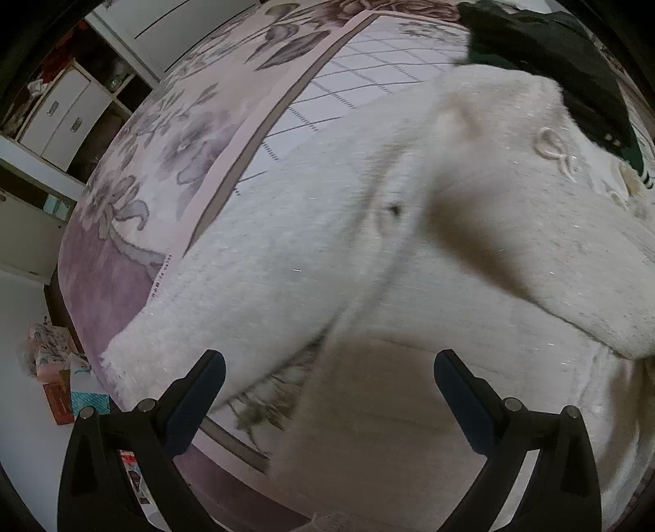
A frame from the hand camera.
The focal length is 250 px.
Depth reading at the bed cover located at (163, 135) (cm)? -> 34.5 cm
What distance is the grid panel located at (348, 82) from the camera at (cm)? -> 27.6 cm
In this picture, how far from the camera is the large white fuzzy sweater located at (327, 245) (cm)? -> 20.4 cm
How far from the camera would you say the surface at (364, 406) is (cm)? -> 18.0 cm
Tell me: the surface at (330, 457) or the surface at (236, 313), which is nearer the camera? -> the surface at (330, 457)
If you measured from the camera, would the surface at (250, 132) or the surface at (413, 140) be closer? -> the surface at (413, 140)
